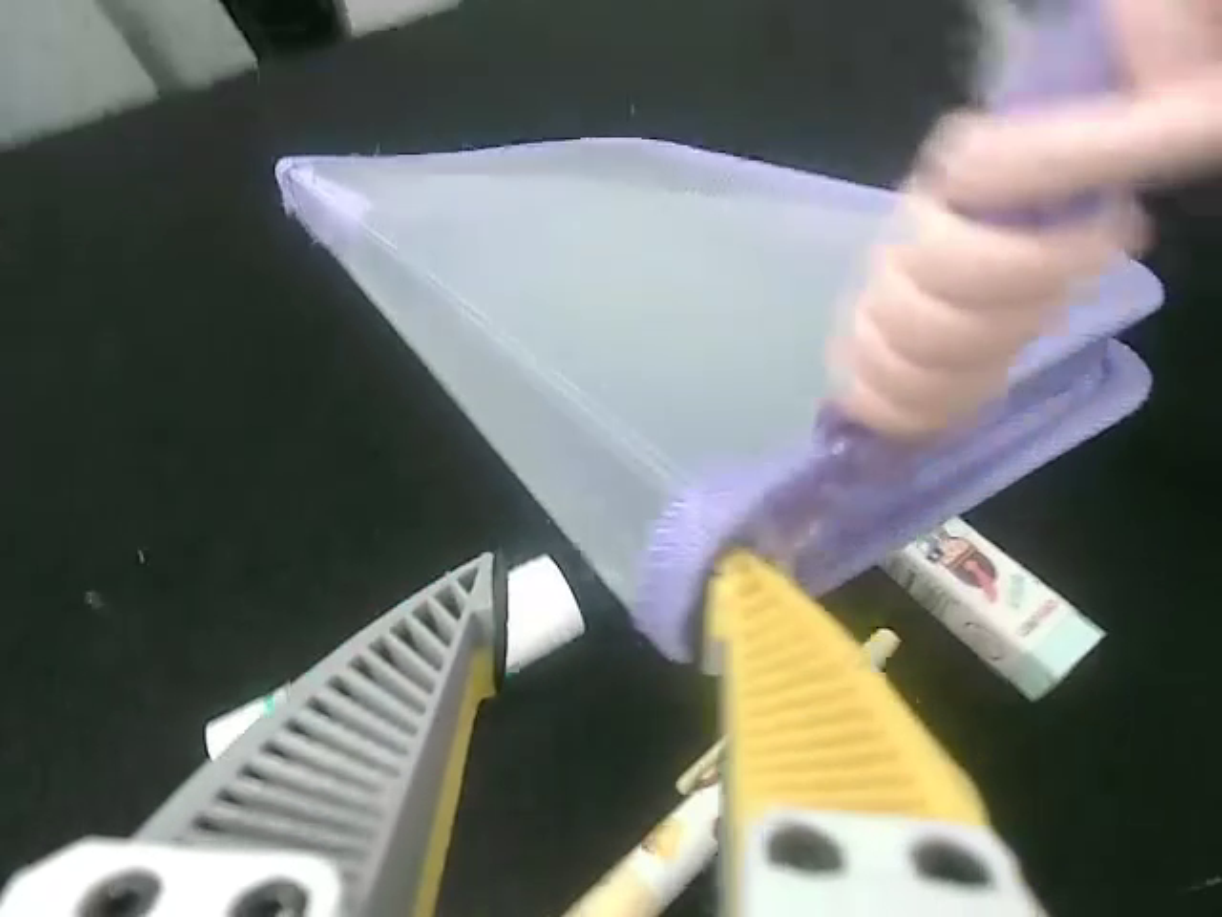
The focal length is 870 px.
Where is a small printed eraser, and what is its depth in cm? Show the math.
Position in the image: (972, 583)
Endpoints: (961, 640), (1022, 567)
Apparent size = sqrt((1022 - 961)^2 + (640 - 567)^2) = 95 px
Actual size: about 2.3 cm
Depth = focal length * actual size / apparent size = 870 * 2.3 / 95 = 21.1 cm
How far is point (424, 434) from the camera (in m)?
0.264
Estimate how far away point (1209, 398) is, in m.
0.249
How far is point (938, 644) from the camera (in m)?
0.209
